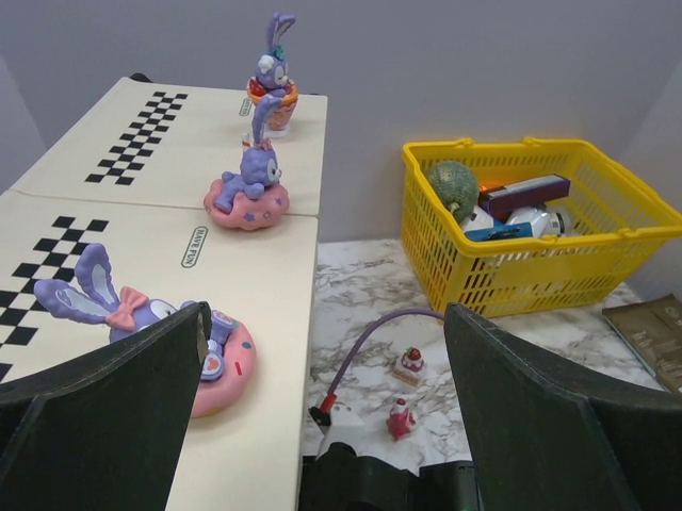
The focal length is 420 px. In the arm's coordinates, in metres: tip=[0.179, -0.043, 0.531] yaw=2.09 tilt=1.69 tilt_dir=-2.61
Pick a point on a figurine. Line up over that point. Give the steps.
Figurine: pixel (129, 311)
Going straight down, the gripper lands at: (313, 432)
Gap right in the picture ≈ -0.091 m
Gap up in the picture ≈ 0.032 m
Picture right, in the arm's axes = (cos(yaw), sin(yaw)) = (cos(2.09), sin(2.09)) = (-0.496, 0.868)
Picture up, in the arm's axes = (-sin(yaw), cos(yaw)) = (-0.868, -0.496)
Move = gap right × picture right + gap up × picture up = -0.091 × (-0.496, 0.868) + 0.032 × (-0.868, -0.496) = (0.017, -0.095) m
New position = tip + move = (0.179, -0.043) + (0.017, -0.095) = (0.196, -0.138) m
Length of the move = √(0.017² + (-0.095)²) = 0.097 m
Lined up already (within 0.02 m)? 0.097 ≥ 0.02, so no
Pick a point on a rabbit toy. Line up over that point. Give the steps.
Rabbit toy: pixel (259, 170)
Going straight down, the gripper lands at: (313, 432)
Gap right in the picture ≈ -0.049 m
Gap up in the picture ≈ 0.162 m
Picture right, in the arm's axes = (cos(yaw), sin(yaw)) = (cos(2.09), sin(2.09)) = (-0.496, 0.868)
Picture up, in the arm's axes = (-sin(yaw), cos(yaw)) = (-0.868, -0.496)
Move = gap right × picture right + gap up × picture up = -0.049 × (-0.496, 0.868) + 0.162 × (-0.868, -0.496) = (-0.116, -0.123) m
New position = tip + move = (0.179, -0.043) + (-0.116, -0.123) = (0.063, -0.166) m
Length of the move = √((-0.116)² + (-0.123)²) = 0.169 m
Lined up already (within 0.02 m)? 0.169 ≥ 0.02, so no
